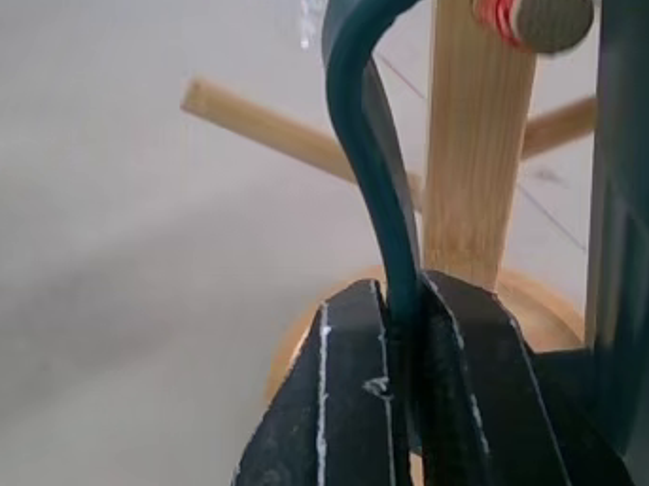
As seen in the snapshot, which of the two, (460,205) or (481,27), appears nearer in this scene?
(481,27)

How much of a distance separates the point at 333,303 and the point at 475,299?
0.054ft

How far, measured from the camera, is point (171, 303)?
30.5 centimetres

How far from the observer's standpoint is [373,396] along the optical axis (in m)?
0.07

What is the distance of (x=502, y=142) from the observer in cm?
16.2

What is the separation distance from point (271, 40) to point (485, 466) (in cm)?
39.7

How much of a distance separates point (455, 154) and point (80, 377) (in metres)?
0.18

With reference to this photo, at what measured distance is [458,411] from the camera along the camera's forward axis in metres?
0.07

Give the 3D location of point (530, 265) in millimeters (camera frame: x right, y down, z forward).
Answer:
(84, 9, 305)

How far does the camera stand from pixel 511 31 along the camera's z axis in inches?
4.74

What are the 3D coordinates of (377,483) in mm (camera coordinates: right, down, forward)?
(4, 20, 62)

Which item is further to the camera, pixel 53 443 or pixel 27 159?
pixel 27 159

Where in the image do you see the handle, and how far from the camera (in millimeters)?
(356, 34), 68 millimeters

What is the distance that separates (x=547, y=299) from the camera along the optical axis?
0.920 feet

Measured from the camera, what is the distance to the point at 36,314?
0.30 meters

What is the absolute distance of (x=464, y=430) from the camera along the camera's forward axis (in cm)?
6.7
